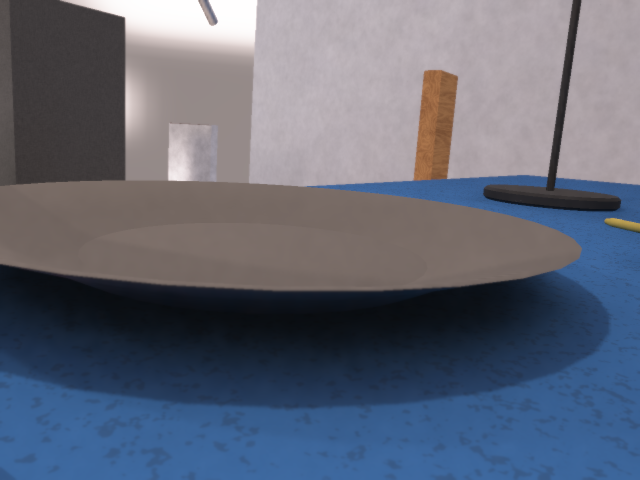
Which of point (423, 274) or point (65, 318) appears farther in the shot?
point (423, 274)

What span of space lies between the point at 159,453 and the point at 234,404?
2.1 centimetres

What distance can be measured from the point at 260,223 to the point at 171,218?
0.050 meters

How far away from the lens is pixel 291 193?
34.8cm

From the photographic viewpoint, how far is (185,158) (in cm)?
347.3

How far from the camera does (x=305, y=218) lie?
31.9 centimetres

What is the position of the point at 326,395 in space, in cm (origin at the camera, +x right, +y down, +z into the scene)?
(0.1, 3.3, 11.5)

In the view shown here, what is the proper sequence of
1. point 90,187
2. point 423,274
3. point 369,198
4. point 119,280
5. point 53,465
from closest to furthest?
1. point 53,465
2. point 119,280
3. point 423,274
4. point 90,187
5. point 369,198

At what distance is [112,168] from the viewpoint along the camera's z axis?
2671 millimetres

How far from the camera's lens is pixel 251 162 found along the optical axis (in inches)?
208.19

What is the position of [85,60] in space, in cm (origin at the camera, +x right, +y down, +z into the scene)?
(-107.6, -82.3, 247.0)

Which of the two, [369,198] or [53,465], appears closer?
[53,465]

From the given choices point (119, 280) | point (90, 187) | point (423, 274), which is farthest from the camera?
point (90, 187)

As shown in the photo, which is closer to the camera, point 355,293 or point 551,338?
point 355,293

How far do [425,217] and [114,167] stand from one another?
2.637 meters

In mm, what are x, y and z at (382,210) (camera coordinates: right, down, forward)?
(37, -17, 319)

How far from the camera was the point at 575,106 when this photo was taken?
106.80 inches

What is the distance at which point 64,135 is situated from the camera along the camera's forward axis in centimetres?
244.5

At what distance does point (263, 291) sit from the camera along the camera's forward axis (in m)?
0.115

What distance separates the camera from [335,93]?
4204 mm

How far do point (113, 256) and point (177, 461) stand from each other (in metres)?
0.136

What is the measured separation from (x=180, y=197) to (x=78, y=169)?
246.1 centimetres

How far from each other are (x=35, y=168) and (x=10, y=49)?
1.616ft
